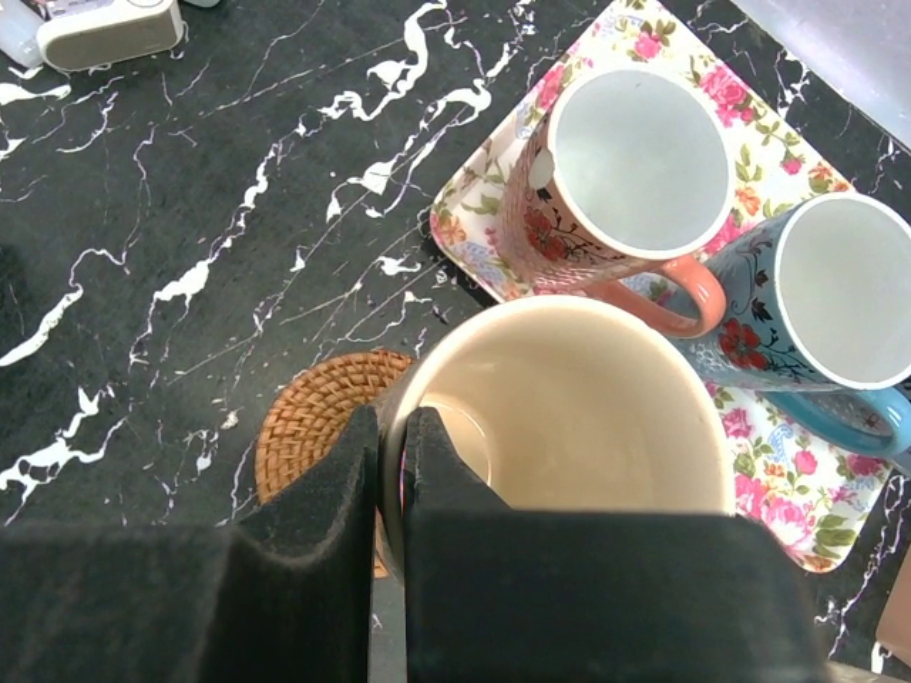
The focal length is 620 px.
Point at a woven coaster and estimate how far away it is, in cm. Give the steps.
Location: (342, 383)
Edges: (255, 473), (371, 352)
Apparent size = sqrt((371 - 255)**2 + (473 - 352)**2) = 168 px
Physical size ~ 7.8 cm
Depth = focal length * physical size / apparent size = 620 * 7.8 / 168 = 28.8 cm
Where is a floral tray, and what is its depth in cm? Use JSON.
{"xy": [807, 484], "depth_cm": 35.1}
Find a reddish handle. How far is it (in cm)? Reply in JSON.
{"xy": [702, 278], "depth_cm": 25.8}
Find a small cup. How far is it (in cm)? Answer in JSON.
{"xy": [618, 191], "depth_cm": 28.6}
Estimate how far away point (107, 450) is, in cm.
27.3
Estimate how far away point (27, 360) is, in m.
0.27
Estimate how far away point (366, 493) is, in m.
0.10
